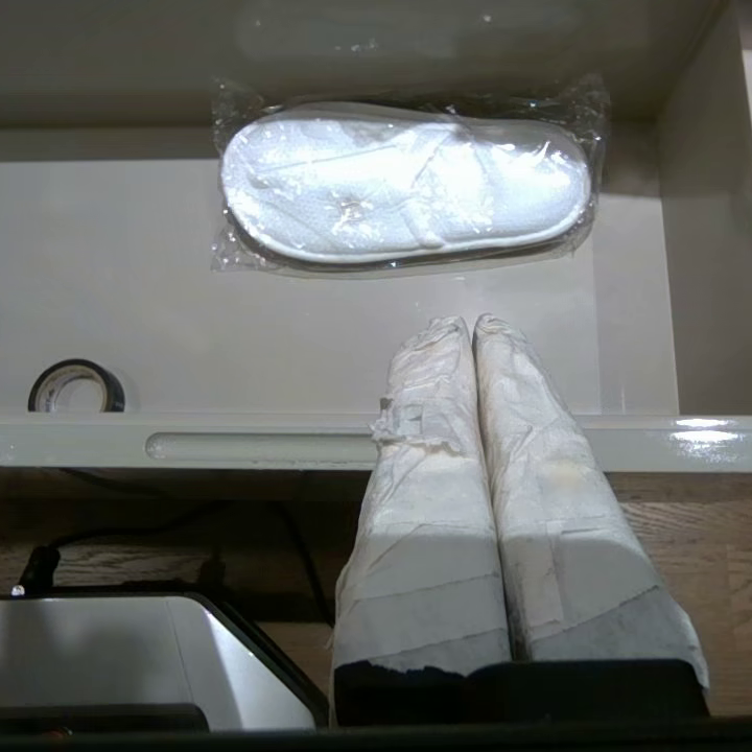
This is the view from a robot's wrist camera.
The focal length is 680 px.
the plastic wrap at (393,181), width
13.6 centimetres
